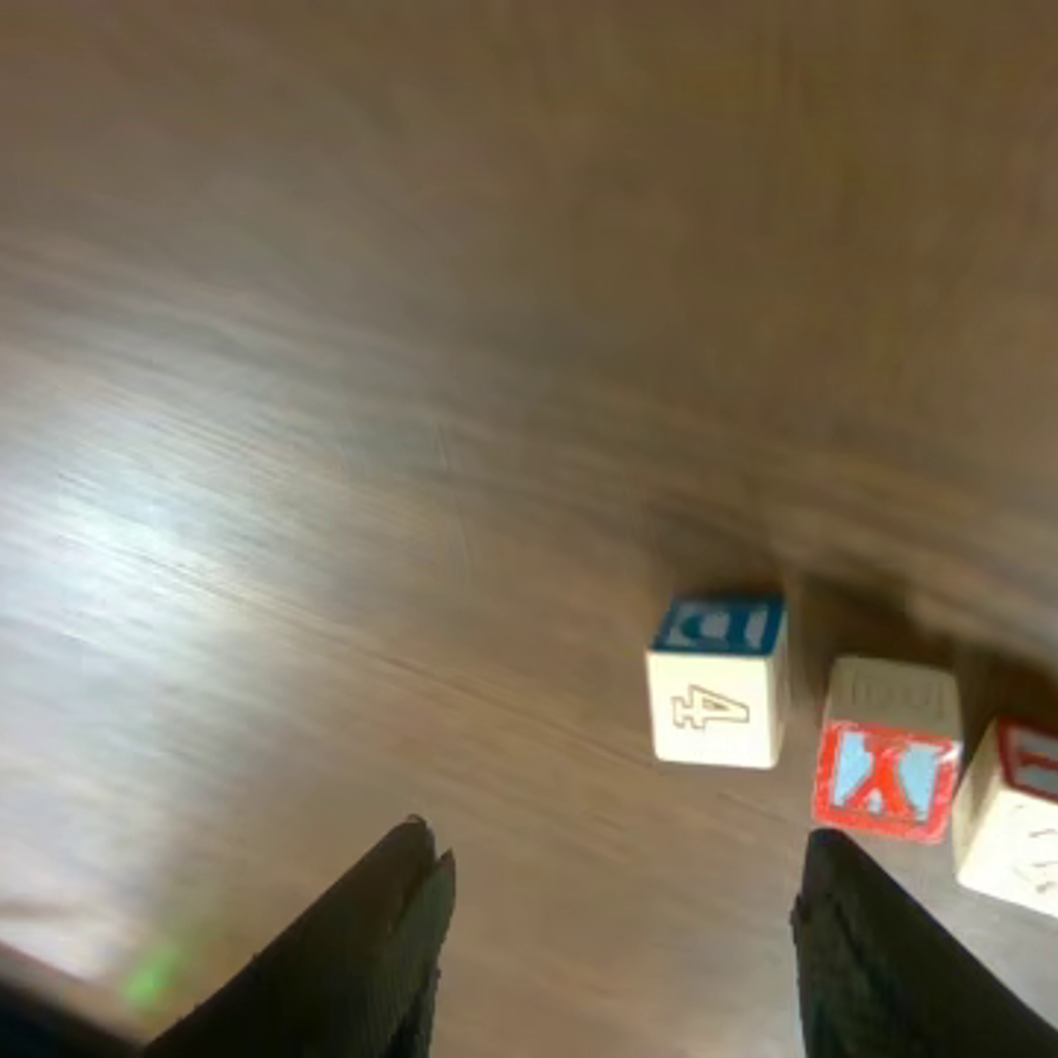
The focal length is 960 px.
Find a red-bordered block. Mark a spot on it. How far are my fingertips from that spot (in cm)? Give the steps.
Where the fingertips would meet: pixel (612, 876), depth ~ 9.5 cm
Red-bordered block: pixel (889, 768), depth ~ 21.6 cm
Ahead = object depth - fingertip depth = 21.6 - 9.5 = 12.1 cm
Right of the fingertips ~ 6.2 cm
Down from the fingertips ~ 2.0 cm
Distance = sqrt(ahead**2 + right**2 + down**2) = sqrt(12.1**2 + 6.2**2 + 2.0**2) = 13.7 cm
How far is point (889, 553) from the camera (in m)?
0.229
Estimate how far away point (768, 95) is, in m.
0.198
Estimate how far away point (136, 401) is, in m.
0.271
